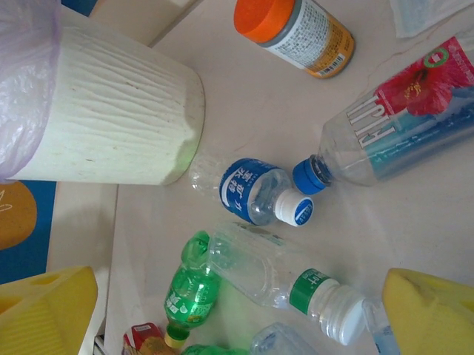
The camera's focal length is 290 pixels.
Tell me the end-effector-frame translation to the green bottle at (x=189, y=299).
Left by 5.7 cm, down by 21.1 cm and forward by 17.2 cm

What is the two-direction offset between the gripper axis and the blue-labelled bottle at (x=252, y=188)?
Right by 1.3 cm and down by 5.8 cm

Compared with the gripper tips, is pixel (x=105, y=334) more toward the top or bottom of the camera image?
Bottom

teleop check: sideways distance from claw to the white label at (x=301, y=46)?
Right by 5.2 cm

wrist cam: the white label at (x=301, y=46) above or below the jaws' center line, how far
Up by 6.2 cm

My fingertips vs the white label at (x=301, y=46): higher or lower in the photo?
Lower

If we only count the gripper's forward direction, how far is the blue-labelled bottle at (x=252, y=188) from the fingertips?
16.8 cm

